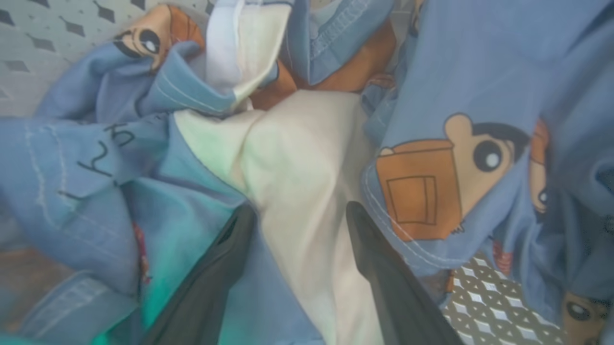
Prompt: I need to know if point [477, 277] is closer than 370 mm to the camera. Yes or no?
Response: yes

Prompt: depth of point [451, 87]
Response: 8.7 cm

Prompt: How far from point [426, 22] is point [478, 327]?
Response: 18.1 cm

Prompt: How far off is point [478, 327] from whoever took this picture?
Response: 14.6 cm

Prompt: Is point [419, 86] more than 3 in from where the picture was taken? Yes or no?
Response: yes

